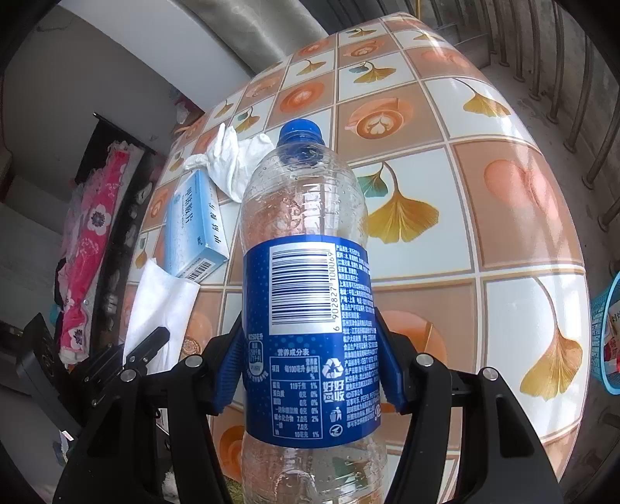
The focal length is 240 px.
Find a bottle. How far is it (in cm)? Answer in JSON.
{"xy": [310, 373], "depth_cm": 7.4}
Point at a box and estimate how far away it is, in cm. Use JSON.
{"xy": [197, 249], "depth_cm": 20.5}
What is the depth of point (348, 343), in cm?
8.0
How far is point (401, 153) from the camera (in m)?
0.163
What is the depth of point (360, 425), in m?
0.071
